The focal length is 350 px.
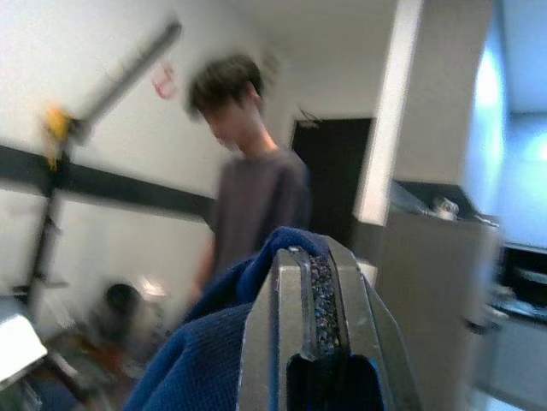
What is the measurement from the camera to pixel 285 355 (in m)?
0.064

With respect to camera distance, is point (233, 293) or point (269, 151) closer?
point (233, 293)

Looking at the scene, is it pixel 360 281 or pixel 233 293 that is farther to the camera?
pixel 233 293

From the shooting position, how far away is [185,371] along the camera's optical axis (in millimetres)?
87

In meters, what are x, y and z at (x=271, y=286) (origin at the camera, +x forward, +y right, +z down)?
(0.078, -0.001, 0.019)

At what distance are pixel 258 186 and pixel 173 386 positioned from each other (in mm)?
889

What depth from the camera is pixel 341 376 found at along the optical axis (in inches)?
2.71

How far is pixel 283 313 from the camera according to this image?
0.229 feet

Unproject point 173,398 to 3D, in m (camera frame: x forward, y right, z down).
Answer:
(0.085, -0.025, 0.049)

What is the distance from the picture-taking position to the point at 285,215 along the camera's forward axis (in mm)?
933

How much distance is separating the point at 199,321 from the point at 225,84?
904mm

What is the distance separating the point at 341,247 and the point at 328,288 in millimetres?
17

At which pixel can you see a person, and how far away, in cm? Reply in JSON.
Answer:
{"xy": [252, 197], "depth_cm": 97.6}

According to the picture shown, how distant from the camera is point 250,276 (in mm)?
113

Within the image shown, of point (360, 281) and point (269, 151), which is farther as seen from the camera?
point (269, 151)

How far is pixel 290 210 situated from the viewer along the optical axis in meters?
0.935

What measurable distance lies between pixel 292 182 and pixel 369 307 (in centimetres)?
87.1

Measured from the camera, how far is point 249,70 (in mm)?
949
